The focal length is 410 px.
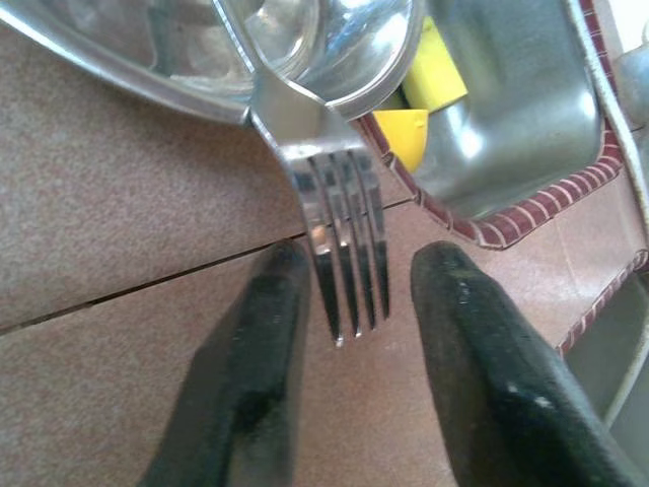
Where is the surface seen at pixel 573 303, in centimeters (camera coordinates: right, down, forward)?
(14.6, 3.9, 24.0)

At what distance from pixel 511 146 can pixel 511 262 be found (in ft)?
0.76

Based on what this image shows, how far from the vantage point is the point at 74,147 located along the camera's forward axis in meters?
0.09

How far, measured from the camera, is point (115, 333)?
0.09m

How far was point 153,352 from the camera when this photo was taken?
0.306 ft

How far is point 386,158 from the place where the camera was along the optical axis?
0.505 ft

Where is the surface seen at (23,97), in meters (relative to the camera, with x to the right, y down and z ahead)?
(-0.062, -0.029, 0.084)

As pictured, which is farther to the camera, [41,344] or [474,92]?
[474,92]

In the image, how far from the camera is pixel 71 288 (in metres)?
0.09

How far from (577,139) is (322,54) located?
0.32 m

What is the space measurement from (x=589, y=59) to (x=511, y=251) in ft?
0.83

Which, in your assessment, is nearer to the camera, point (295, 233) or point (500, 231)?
point (295, 233)

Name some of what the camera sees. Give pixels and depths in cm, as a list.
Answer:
- silver metal fork (341, 244): 8.6 cm

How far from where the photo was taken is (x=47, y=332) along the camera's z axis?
0.08 metres

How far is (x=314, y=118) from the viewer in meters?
0.09

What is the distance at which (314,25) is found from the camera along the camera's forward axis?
13.2 centimetres

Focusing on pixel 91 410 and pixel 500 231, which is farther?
pixel 500 231
